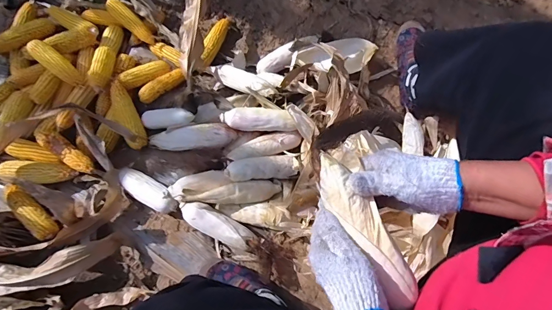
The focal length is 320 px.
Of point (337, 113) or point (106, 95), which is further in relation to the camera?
point (106, 95)

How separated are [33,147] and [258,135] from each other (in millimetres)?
593

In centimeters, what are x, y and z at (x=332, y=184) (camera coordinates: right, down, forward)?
(6.6, 3.5, 37.8)

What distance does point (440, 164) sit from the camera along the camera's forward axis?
357mm

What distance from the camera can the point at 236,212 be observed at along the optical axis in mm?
766

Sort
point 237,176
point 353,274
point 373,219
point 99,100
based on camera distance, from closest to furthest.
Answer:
point 353,274
point 373,219
point 237,176
point 99,100

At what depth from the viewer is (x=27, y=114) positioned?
862 mm

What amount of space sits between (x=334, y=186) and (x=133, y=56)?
0.82 m

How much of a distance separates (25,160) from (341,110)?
809mm

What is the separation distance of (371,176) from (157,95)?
693 mm

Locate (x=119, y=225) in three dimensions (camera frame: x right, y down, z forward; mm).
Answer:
(-380, 172, 789)

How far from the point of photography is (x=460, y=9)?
33.81 inches

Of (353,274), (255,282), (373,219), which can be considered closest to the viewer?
(353,274)

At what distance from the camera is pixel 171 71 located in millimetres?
899

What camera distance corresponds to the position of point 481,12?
84.5cm

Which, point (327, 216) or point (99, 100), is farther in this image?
point (99, 100)

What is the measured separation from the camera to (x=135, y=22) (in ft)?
3.14

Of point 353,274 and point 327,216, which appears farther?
point 327,216

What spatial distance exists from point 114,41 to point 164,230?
570mm

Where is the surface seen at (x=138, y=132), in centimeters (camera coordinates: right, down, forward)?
(-35.4, -5.8, 83.9)

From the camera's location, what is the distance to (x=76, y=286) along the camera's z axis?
0.76 meters

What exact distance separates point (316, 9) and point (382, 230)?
2.496 ft

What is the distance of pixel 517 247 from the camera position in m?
0.29
